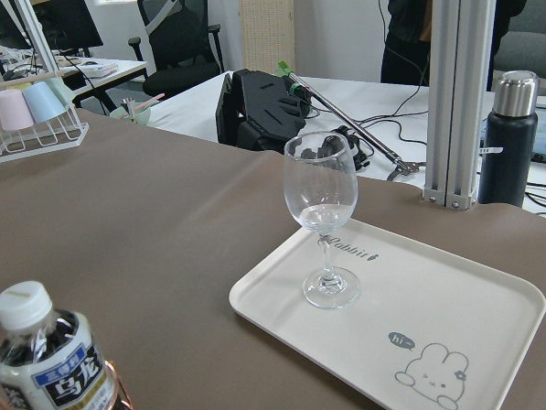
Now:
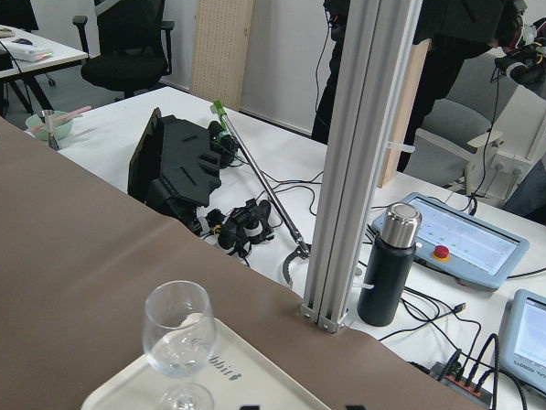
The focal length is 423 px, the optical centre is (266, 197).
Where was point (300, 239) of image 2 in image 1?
[398, 158]
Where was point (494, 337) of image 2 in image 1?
out of view
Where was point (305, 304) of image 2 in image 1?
[429, 187]
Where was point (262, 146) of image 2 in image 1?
[334, 96]
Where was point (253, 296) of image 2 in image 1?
[369, 194]
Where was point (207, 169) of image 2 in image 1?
[289, 111]
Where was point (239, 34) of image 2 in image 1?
[284, 19]
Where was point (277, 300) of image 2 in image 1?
[396, 194]
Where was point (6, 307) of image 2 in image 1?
[135, 237]
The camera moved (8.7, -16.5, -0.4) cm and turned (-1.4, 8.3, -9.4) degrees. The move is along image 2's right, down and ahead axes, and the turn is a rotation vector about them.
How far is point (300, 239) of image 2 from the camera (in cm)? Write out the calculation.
Match in image 1: (398, 158)
Lens distortion: small
Without the rotation = (398, 158) rotated by (1.4, -8.3, 9.4) degrees = (339, 166)
Shift in y = 166 - 239 = -73 px
Pixels from centre = 166 - 197 = -31 px
Depth = (focal length * move down - pixels from centre * move ahead) / shift = (423 * (-16.5) - (-31) * (-0.4)) / (-73) = (-6979.5 - 12.4) / (-73) = -6991.9 / (-73) = 95.8 cm
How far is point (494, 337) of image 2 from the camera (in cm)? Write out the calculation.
Match in image 1: out of view, so can't triangulate
Depth: about 71.0 cm
